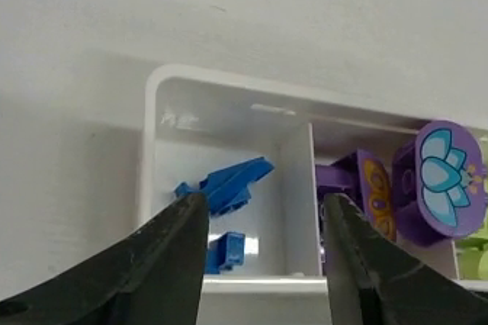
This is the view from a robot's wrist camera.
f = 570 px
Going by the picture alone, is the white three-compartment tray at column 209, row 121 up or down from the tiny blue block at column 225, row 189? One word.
up
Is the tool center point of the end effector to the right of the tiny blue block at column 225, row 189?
yes
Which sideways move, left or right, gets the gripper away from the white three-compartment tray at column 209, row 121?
right
